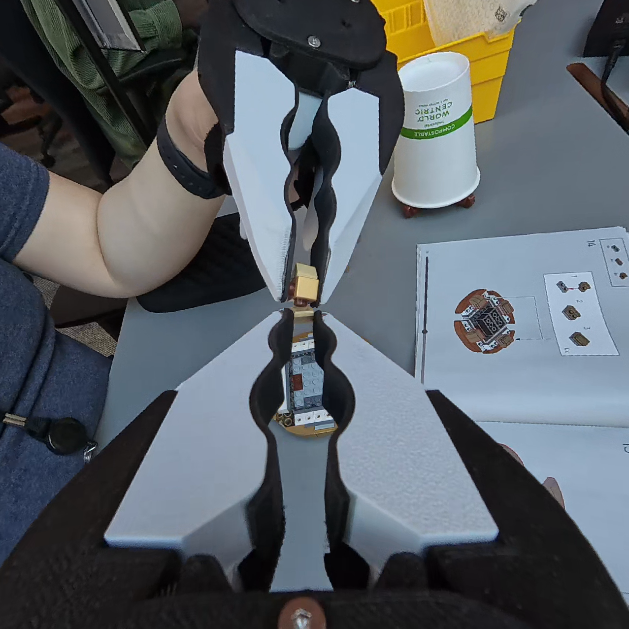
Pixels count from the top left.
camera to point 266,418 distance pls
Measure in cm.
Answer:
10.2 cm
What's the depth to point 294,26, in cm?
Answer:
18.1 cm
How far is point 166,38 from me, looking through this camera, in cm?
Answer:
98.9 cm
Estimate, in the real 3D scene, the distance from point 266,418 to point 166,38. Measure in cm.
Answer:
116.0 cm
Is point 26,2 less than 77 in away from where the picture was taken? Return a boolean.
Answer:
True
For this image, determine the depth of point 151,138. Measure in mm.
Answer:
832 mm
